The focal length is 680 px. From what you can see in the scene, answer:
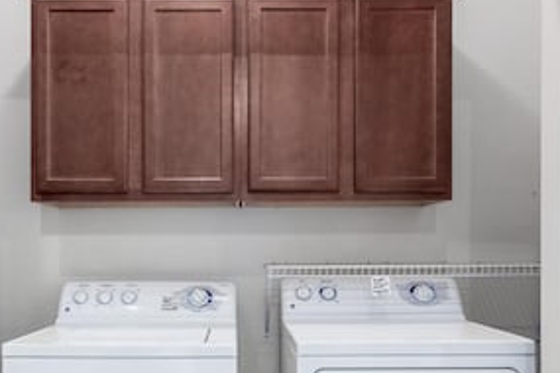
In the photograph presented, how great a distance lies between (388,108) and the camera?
2580mm

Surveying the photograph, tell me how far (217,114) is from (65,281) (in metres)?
0.92

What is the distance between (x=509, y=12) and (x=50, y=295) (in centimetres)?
223

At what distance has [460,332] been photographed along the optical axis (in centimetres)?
217

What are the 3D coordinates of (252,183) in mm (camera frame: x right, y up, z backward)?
(-105, 7, -2531)

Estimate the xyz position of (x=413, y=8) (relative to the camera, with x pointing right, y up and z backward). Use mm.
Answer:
(477, 636, -2599)

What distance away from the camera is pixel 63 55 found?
2.48 meters

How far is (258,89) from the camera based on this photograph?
2.55 m

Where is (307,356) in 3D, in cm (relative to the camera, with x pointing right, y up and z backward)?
(7, -48, -188)

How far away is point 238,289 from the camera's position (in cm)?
278

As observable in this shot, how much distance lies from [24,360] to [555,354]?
4.48ft

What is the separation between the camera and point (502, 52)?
2.97m

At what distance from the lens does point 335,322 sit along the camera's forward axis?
2518 mm

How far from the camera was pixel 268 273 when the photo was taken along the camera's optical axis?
277cm

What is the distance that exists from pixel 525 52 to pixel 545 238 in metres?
1.49

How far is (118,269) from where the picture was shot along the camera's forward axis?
2.76 meters

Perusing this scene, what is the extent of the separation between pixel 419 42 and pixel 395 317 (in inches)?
39.9

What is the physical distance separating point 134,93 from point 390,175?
38.7 inches
